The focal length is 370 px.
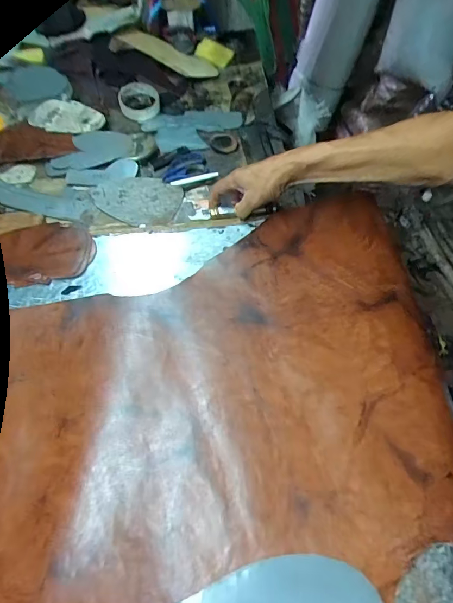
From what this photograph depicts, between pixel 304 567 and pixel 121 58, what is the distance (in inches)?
38.63

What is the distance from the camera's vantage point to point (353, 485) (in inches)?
14.72

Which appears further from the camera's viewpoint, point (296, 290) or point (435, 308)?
point (435, 308)

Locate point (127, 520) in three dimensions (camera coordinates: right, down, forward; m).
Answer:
(-0.100, 0.222, 0.369)

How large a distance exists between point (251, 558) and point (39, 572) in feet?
0.664

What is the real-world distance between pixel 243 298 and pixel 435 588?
356 millimetres

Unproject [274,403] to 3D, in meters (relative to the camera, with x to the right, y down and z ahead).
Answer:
(0.055, 0.118, 0.424)

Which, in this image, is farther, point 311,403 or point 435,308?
point 435,308

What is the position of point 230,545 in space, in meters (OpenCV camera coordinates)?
(0.003, 0.237, 0.354)

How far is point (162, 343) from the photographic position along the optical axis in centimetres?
47.0

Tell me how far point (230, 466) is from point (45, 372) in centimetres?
25.3

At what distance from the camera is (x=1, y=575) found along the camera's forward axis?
351mm

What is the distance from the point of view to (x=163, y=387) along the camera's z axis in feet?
1.445

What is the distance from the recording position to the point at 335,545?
1.151 ft

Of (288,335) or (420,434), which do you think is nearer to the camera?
(420,434)

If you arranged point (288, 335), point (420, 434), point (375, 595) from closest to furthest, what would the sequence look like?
point (375, 595) < point (420, 434) < point (288, 335)

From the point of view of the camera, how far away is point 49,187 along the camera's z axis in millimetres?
669

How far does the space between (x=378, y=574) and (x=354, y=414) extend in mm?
145

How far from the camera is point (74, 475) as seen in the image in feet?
1.282

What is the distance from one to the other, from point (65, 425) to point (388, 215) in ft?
5.231

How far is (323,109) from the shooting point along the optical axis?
1024 mm

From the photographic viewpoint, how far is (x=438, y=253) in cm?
158.6

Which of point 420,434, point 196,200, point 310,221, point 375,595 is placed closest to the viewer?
point 375,595
